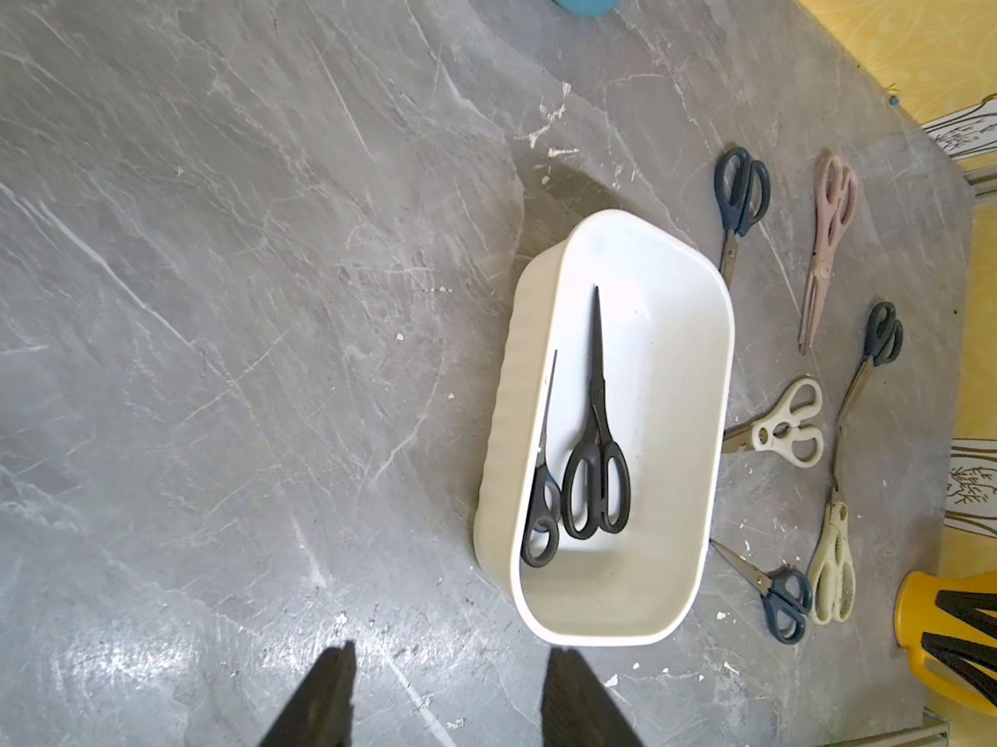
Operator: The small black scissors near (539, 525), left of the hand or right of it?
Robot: Right
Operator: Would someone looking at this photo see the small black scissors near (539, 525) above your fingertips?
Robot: Yes
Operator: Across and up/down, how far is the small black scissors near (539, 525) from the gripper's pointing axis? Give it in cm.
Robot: 7 cm to the right; 14 cm down
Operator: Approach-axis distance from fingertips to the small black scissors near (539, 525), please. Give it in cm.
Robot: About 20 cm
